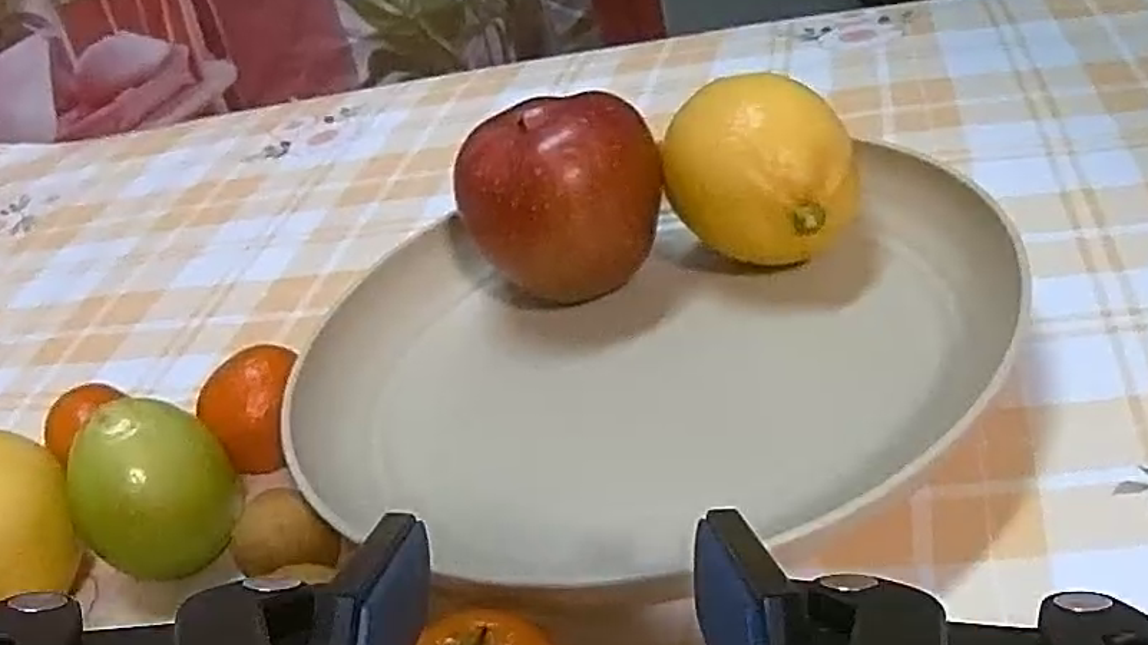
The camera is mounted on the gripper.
What width must the gripper clear to close on the red apple at 558,184? I need it in cm. Number only. 5.8
Could you tell me the width of the lemon at 757,158? I need it in cm. Number only. 5.3
